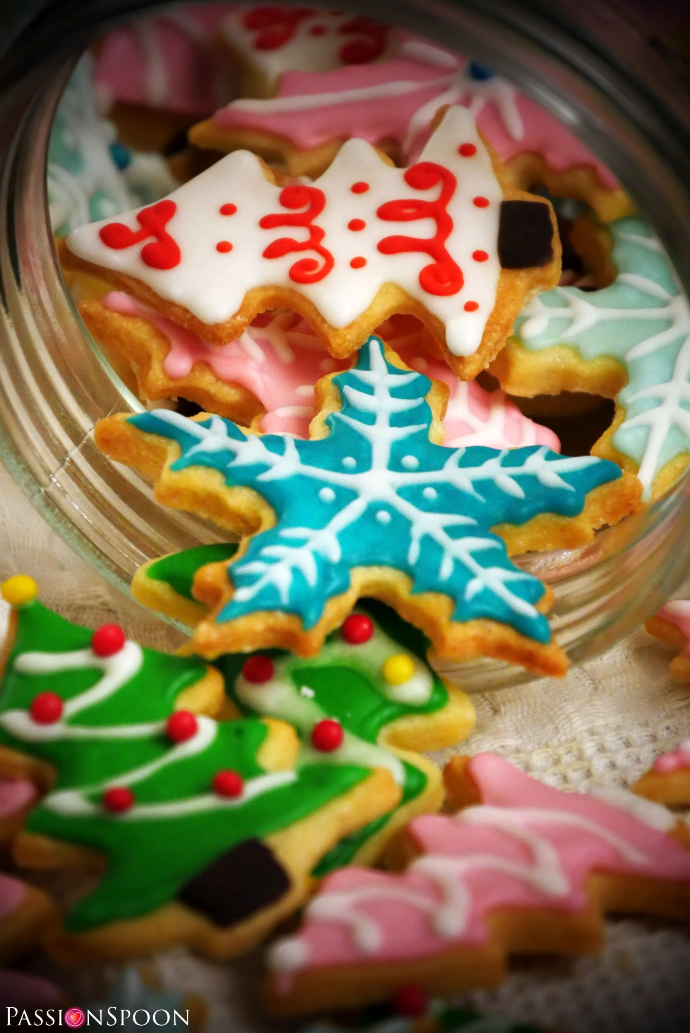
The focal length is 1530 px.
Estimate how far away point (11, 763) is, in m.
0.198
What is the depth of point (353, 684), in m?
0.210
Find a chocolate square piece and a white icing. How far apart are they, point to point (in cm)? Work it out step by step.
Chocolate square piece: pixel (236, 884), depth: about 18.4 cm
White icing: pixel (344, 284), depth: about 23.4 cm
Difference across the image: about 8.1 cm
Depth difference = 23.4 - 18.4 = 5.0 cm
Total distance = sqrt(difference across the image^2 + depth difference^2) = sqrt(8.1^2 + 5.0^2) = 9.5 cm
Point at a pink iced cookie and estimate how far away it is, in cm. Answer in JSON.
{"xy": [304, 362], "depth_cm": 24.5}
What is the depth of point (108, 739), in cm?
19.7
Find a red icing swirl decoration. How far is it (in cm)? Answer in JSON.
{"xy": [433, 245], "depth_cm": 23.6}
